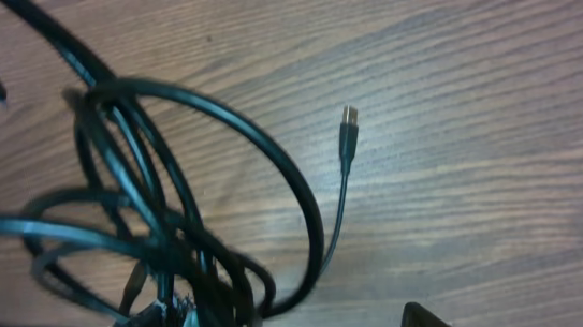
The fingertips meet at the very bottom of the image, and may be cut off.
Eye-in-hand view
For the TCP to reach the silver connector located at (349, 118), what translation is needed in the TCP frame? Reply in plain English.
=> Getting the fingertips onto the silver connector located at (349, 118) requires moving 4.0 centimeters right, 1.1 centimeters up and 19.5 centimeters forward.
